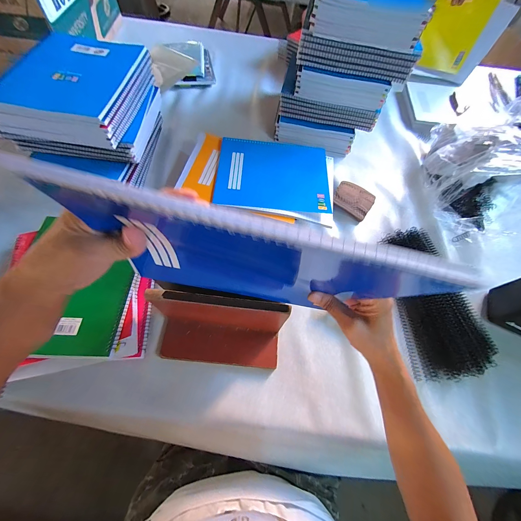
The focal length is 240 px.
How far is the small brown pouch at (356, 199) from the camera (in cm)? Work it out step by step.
Endpoints: (336, 188), (369, 211)
True size ≈ 9.9 cm
Size in pixels = √((369 − 336)² + (211 − 188)²) = 40 px
Depth = focal length × true size / size in pixels = 240 × 9.9 / 40 = 59.4 cm
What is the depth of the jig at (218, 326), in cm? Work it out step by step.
Endpoints: (145, 293), (289, 317)
True size ≈ 22.7 cm
Size in pixels = √((289 − 145)² + (317 − 293)²) = 146 px
Depth = focal length × true size / size in pixels = 240 × 22.7 / 146 = 37.3 cm
